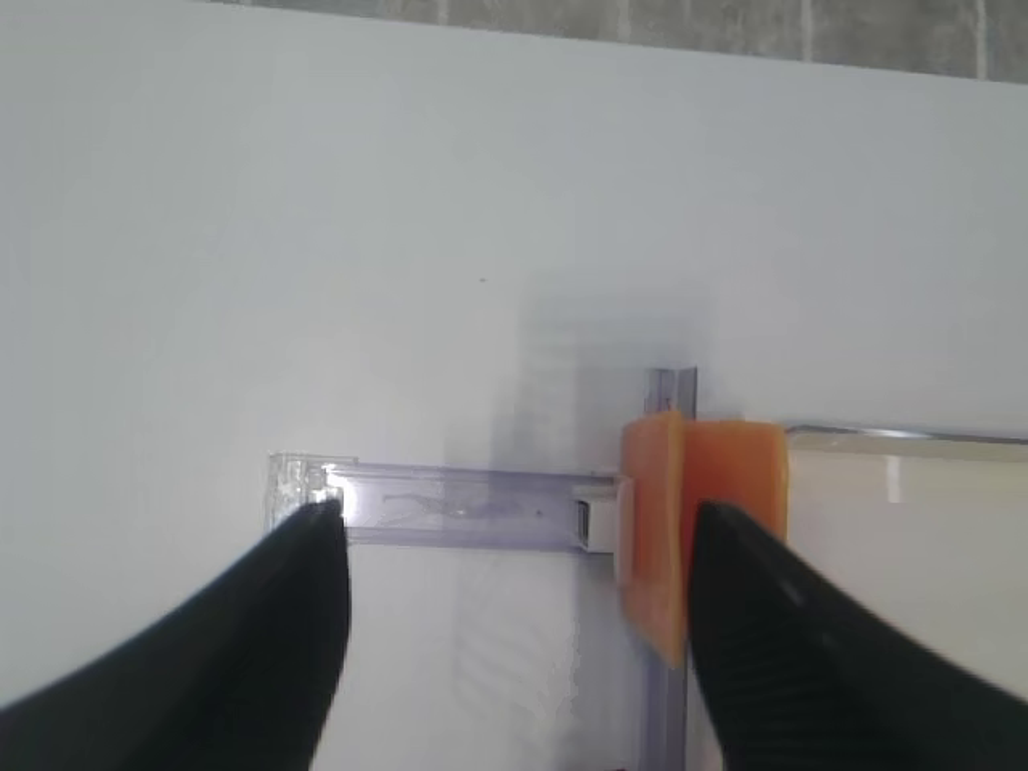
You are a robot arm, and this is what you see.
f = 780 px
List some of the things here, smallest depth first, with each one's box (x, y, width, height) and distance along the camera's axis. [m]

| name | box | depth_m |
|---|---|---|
| orange block | [622, 411, 167, 256] | 0.260 |
| clear plastic tray | [265, 455, 419, 316] | 0.347 |

